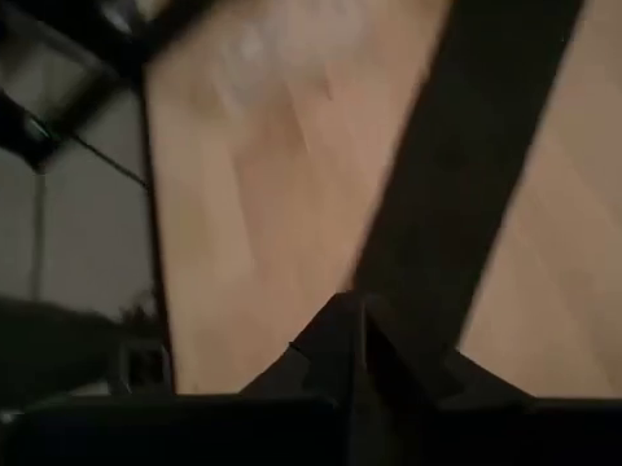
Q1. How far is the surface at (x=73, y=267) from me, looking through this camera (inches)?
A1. 77.7 inches.

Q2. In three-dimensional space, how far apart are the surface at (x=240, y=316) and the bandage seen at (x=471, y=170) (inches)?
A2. 9.2 inches.

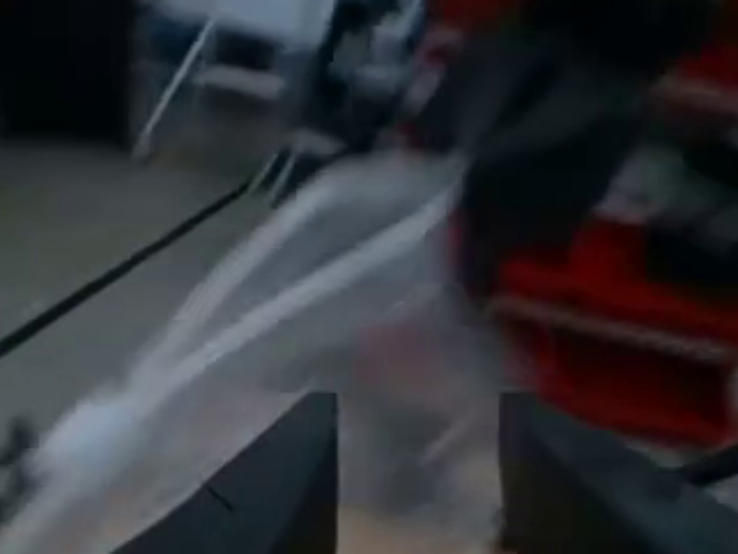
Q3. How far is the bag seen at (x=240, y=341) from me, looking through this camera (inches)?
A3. 5.8 inches.

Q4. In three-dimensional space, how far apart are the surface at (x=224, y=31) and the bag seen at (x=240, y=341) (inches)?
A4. 224.7 inches.

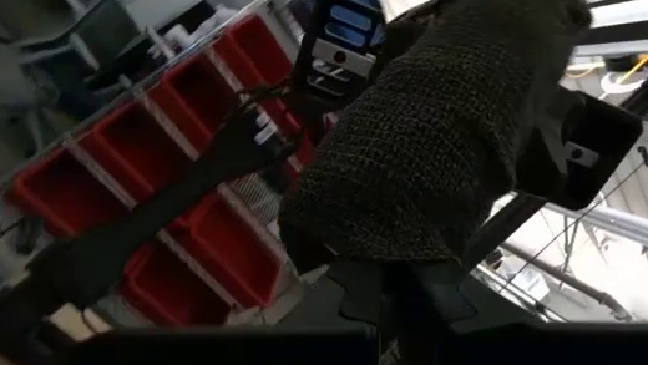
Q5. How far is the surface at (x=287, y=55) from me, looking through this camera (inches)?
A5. 86.3 inches.

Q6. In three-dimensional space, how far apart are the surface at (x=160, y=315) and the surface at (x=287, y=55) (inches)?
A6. 56.9 inches.

